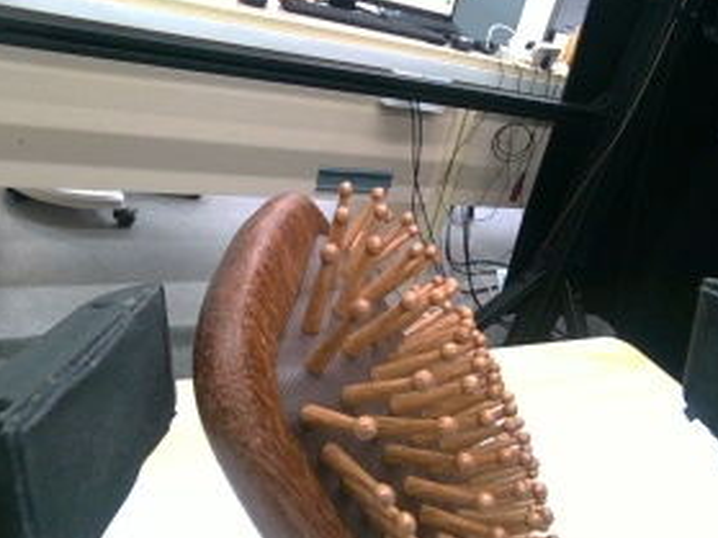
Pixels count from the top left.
### Is the spot at 47,222 less than 3.8m away from where the picture was taken?
Yes.

### depth from camera for the spot at 369,148
Close to 1.41m.

### How far apart are the spot at 690,245 and the spot at 369,148 in real space, point to point?
They're about 0.81m apart.

